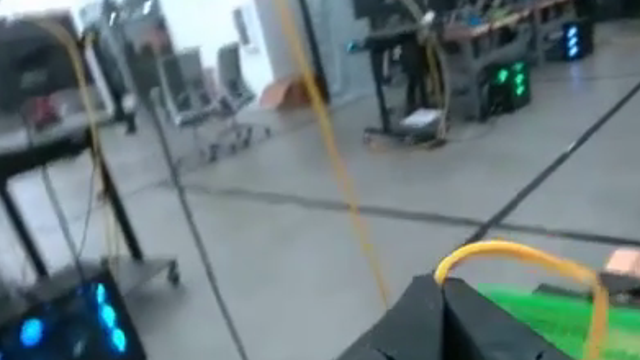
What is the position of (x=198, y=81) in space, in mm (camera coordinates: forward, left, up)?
(5475, 1170, 971)

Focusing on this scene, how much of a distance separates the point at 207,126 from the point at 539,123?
3.226 m

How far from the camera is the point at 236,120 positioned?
5769 millimetres

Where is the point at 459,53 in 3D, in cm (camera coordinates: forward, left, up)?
(453.9, -121.3, 110.2)

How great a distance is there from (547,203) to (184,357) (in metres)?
1.991

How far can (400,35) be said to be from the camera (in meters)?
4.369

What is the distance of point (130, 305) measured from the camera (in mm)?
2903

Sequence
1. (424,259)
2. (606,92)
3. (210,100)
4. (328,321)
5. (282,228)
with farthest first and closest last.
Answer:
(210,100), (606,92), (282,228), (424,259), (328,321)

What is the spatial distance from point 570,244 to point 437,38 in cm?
253.7

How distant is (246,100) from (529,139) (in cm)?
312.9

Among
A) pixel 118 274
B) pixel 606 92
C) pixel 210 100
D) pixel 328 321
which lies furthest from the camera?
pixel 210 100

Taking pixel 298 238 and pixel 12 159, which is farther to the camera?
pixel 298 238

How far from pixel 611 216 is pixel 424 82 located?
2.344 meters

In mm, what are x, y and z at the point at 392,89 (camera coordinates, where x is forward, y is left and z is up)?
(4801, -662, 820)

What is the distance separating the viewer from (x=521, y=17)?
497.7 centimetres

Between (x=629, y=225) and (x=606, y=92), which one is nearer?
(x=629, y=225)

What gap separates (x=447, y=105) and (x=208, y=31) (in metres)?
2.618

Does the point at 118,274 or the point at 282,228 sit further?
the point at 282,228

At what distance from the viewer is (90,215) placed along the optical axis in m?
3.796

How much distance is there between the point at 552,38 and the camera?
5651 mm

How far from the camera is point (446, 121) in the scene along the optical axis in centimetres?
456.2

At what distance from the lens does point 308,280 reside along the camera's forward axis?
104.55 inches

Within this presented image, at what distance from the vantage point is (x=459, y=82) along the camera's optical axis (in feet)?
15.076
